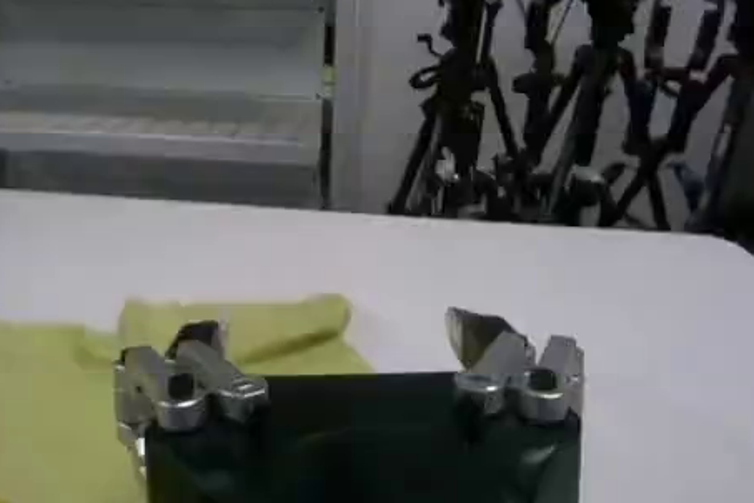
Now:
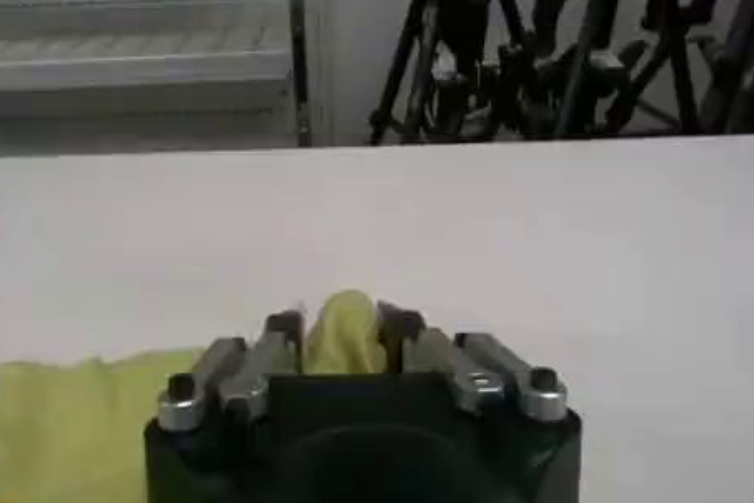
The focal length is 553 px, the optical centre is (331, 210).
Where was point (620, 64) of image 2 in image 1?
[602, 180]
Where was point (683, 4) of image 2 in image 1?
[656, 136]
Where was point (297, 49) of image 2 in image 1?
[324, 142]
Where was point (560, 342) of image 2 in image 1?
[436, 320]
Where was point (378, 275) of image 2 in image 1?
[342, 280]
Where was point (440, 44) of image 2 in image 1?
[445, 149]
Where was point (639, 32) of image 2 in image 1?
[620, 155]
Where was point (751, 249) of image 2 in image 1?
[577, 289]
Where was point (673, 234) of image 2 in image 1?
[533, 277]
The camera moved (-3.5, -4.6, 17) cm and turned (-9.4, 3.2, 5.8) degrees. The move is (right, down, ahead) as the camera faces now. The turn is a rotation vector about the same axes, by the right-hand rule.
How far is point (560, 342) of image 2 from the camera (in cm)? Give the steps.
Match in image 1: (436, 320)
Lens distortion: small
Without the rotation = (436, 320) rotated by (9.4, -3.2, -5.8) degrees = (409, 218)
Parallax in x = 409 − 560 = -151 px
Pixels from centre = 409 − 331 = 78 px
Depth = (focal length × move right − pixels from centre × move ahead) / parallax = (553 × (-3.5) − 78 × 17) / (-151) = (-1935.5 − 1326) / (-151) = -3261.5 / (-151) = 21.6 cm
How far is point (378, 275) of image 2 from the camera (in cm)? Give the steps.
Match in image 1: (342, 280)
Lens distortion: small
Without the rotation = (342, 280) rotated by (9.4, -3.2, -5.8) degrees = (314, 189)
Parallax in y = 189 − 275 = -86 px
Pixels from centre = 189 − 210 = -21 px
Depth = (focal length × move down − pixels from centre × move ahead) / parallax = (553 × (-4.6) − (-21) × 17) / (-86) = (-2543.8 − (-357)) / (-86) = -2186.8 / (-86) = 25.4 cm
